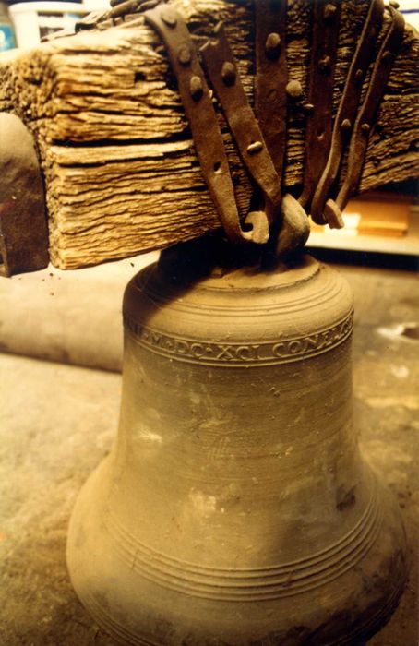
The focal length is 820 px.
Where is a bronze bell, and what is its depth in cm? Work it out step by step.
Pixel: (236, 470)
Edge pixels: (236, 268), (236, 644)
Apparent span = 644 − 268 = 376 px
Real span ≈ 45.8 cm
Distance = focal length × real span ÷ apparent span = 820 × 45.8 ÷ 376 = 99.9 cm
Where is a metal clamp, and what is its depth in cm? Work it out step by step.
Pixel: (204, 125)
Edge pixels: (161, 5), (246, 241)
Apparent span = √((246 − 161)² + (241 − 5)²) = 251 px
Real span ≈ 25.4 cm
Distance = focal length × real span ÷ apparent span = 820 × 25.4 ÷ 251 = 83.0 cm
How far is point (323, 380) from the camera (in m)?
0.977
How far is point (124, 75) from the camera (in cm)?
77.4
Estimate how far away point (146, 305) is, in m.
0.988
